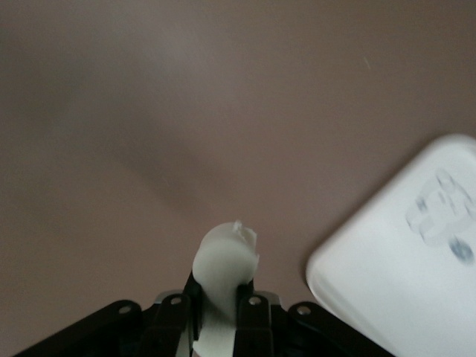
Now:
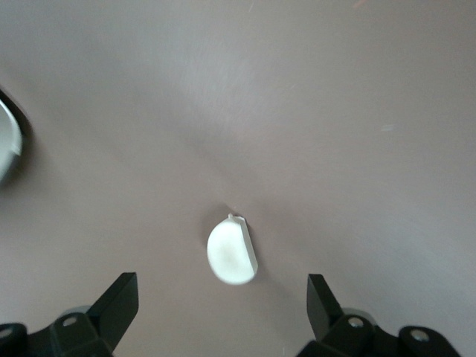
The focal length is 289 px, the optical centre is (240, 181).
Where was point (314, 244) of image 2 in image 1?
[191, 62]
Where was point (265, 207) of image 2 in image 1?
[143, 27]
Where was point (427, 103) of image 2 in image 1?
out of view
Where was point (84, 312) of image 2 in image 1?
on the gripper
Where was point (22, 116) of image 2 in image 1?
out of view
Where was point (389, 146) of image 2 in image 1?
out of view
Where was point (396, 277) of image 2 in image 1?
[270, 93]
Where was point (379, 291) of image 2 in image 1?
[255, 108]
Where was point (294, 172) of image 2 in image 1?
out of view
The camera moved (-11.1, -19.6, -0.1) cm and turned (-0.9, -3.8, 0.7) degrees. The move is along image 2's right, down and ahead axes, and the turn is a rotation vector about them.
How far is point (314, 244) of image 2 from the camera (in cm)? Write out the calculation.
Match in image 1: (191, 62)
Lens distortion: small
Without the rotation = (191, 62) rotated by (0.9, 3.8, -0.7) degrees = (209, 58)
Shift in y = 58 − 244 = -186 px
Pixels from centre = 58 − 181 = -123 px
Depth = (focal length × move down − pixels from centre × move ahead) ÷ shift = (289 × (-19.6) − (-123) × (-0.1)) ÷ (-186) = (-5664.4 − 12.3) ÷ (-186) = -5676.7 ÷ (-186) = 30.5 cm
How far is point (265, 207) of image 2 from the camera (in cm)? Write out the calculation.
Match in image 1: (143, 27)
Lens distortion: small
Without the rotation = (143, 27) rotated by (0.9, 3.8, -0.7) degrees = (161, 25)
Shift in y = 25 − 207 = -182 px
Pixels from centre = 25 − 181 = -156 px
Depth = (focal length × move down − pixels from centre × move ahead) ÷ shift = (289 × (-19.6) − (-156) × (-0.1)) ÷ (-182) = (-5664.4 − 15.6) ÷ (-182) = -5680 ÷ (-182) = 31.2 cm
